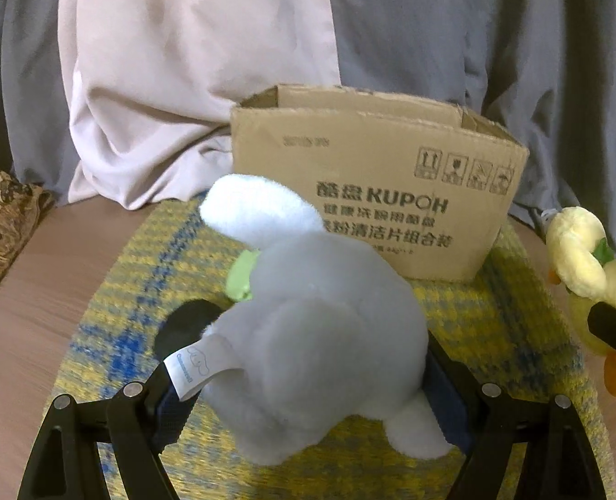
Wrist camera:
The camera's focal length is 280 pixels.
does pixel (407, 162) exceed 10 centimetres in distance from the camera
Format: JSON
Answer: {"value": true}
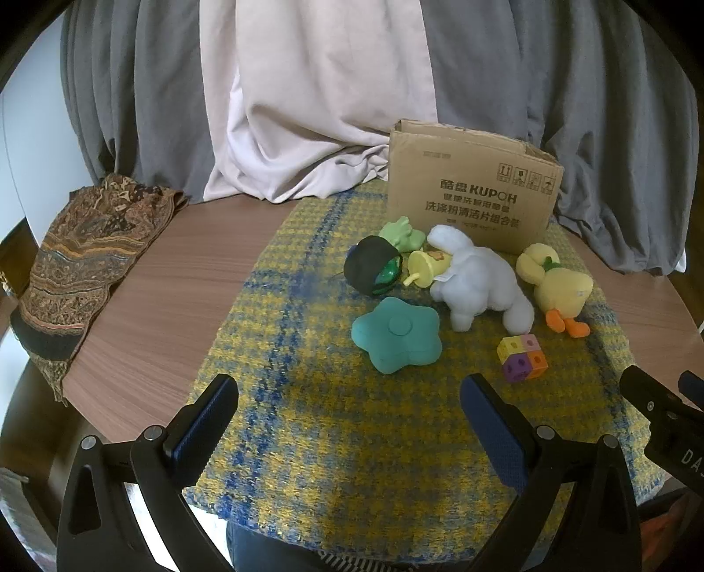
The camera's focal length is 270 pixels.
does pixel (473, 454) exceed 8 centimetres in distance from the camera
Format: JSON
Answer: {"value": true}
